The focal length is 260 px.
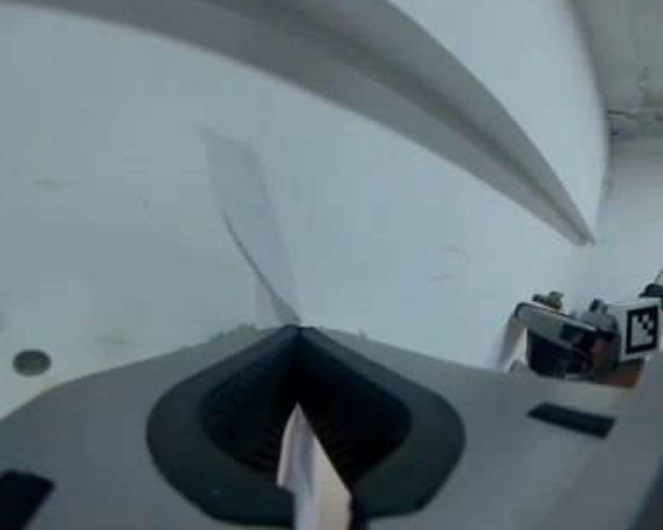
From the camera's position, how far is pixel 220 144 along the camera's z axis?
0.396 m

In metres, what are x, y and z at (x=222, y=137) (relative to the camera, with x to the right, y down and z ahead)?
(-0.190, -0.219, 0.394)

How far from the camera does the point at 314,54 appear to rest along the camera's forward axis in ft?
1.377

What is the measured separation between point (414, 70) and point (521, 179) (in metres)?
0.923

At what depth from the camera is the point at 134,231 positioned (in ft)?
1.218

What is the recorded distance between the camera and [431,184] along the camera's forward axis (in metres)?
0.730

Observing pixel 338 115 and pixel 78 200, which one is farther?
pixel 338 115

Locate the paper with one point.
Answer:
[244,215]

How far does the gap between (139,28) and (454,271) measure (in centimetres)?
110.6

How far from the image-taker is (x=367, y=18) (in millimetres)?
357

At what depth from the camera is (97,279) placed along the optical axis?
1.188 ft

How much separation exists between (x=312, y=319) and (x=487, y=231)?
0.812 meters

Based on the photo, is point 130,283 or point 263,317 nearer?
point 130,283

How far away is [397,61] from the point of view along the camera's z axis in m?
0.495

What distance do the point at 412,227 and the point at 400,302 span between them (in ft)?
0.754

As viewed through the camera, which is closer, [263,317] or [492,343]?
[263,317]

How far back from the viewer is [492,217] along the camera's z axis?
39.62 inches

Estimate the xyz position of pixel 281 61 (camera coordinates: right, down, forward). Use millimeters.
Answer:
(-87, -384, 393)
